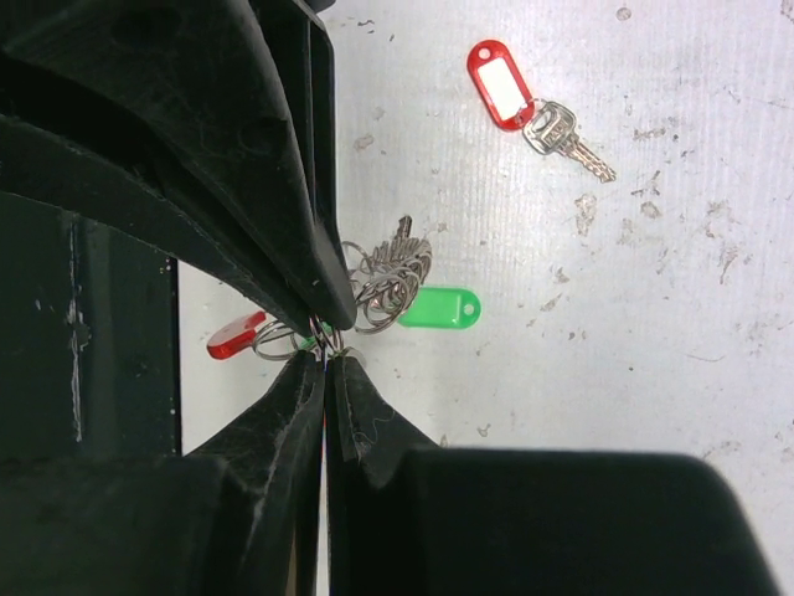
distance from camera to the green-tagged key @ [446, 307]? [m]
0.298 meters

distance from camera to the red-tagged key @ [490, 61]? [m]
0.280 meters

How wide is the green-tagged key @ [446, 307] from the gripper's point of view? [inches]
0.9 inches

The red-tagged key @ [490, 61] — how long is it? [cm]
5.0 centimeters

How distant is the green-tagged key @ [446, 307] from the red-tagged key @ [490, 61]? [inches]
5.2 inches

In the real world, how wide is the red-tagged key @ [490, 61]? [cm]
2.2 centimeters

